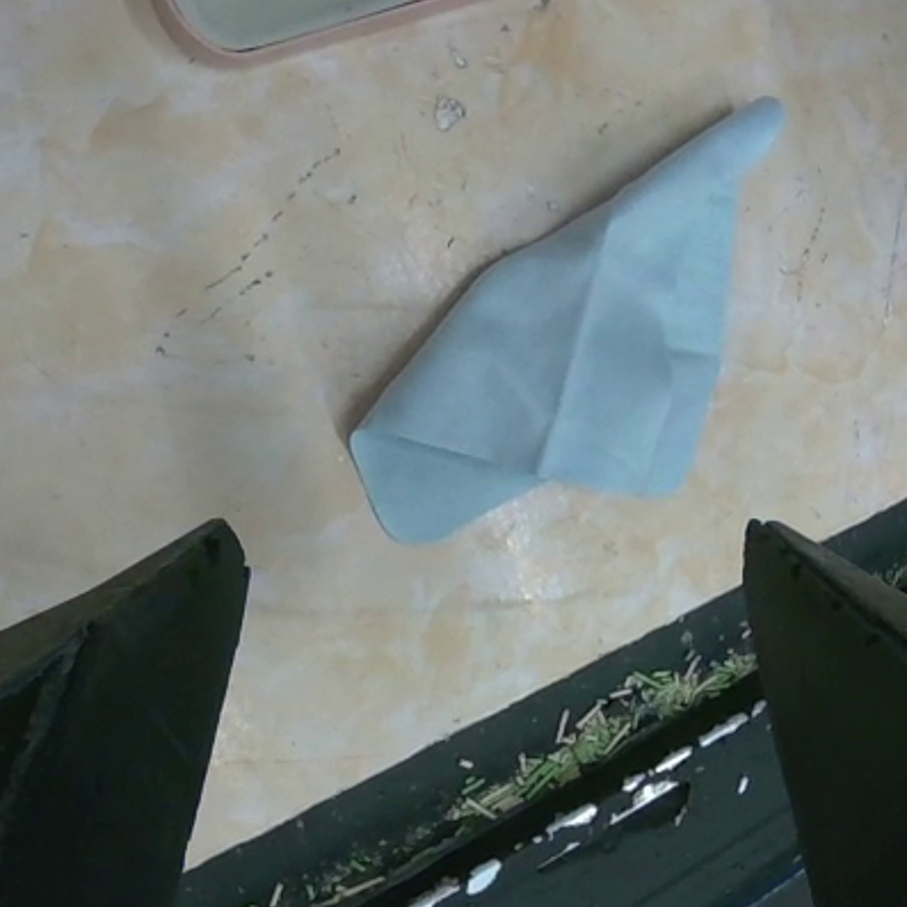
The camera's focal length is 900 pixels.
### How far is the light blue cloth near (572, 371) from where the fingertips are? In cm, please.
10.1cm

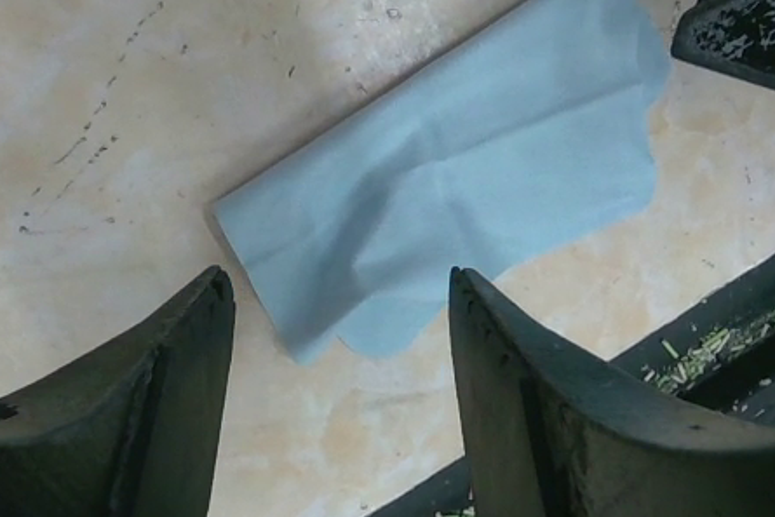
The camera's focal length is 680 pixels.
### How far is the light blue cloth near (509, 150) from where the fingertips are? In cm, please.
8.0cm

